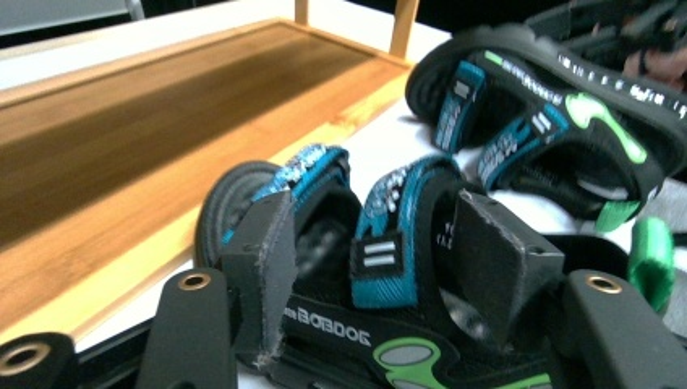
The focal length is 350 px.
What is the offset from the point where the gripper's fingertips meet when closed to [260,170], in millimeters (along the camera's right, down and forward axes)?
(-53, -20, 69)

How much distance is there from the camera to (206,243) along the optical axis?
0.154 meters

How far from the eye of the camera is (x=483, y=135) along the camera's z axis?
0.269m

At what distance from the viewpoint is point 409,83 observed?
0.908ft

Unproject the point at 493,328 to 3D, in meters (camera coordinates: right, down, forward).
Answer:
(0.034, 0.030, 0.079)

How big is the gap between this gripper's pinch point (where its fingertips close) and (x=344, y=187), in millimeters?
45

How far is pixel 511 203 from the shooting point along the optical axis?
23.7cm

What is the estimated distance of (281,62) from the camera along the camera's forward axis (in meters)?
0.360

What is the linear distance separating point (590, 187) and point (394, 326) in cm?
18.0

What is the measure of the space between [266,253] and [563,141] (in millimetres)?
194

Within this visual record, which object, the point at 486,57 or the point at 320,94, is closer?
the point at 486,57

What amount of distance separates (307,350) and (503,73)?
0.201 m

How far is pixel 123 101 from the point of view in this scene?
281 millimetres

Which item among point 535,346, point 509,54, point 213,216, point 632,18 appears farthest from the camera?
point 632,18

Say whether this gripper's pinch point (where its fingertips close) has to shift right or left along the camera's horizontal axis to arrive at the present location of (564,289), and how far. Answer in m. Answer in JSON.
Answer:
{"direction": "right", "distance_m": 0.032}

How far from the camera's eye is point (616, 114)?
21.0 centimetres

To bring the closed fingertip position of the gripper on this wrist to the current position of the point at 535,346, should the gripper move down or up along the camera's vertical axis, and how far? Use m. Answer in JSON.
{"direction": "down", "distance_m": 0.024}

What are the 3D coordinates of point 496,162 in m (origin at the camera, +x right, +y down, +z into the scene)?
(0.097, -0.020, 0.222)

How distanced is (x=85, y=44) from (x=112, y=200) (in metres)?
0.264

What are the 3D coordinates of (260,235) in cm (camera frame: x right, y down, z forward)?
(-1.9, 0.9, 7.8)

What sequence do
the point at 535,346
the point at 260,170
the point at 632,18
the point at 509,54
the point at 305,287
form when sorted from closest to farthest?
the point at 535,346 < the point at 305,287 < the point at 260,170 < the point at 509,54 < the point at 632,18

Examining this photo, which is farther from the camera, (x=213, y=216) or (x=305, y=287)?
(x=213, y=216)

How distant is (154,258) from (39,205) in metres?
0.084

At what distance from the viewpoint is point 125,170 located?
0.222 m

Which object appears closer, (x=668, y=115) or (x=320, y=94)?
(x=668, y=115)

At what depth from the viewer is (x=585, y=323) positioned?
0.056 metres

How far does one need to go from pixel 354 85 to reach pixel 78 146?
0.227 metres
